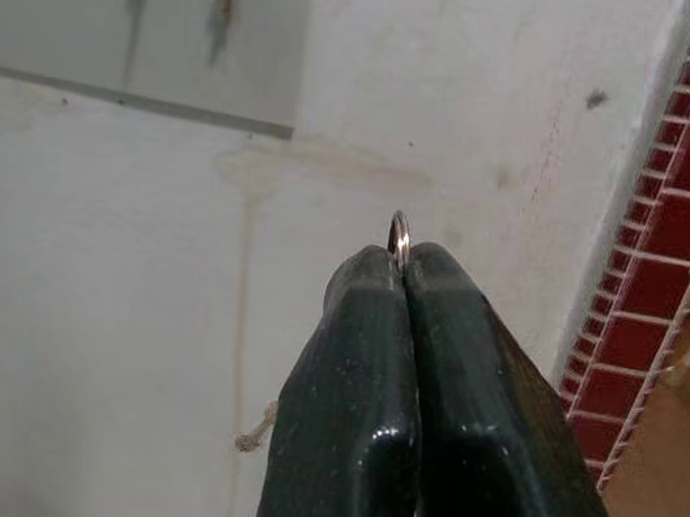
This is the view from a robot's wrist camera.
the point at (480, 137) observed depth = 41.6 centimeters.
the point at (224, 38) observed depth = 41.4 centimeters.
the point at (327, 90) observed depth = 41.9 centimeters.
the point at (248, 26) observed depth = 40.7 centimeters.
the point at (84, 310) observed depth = 55.0 centimeters.
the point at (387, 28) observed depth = 39.5 centimeters.
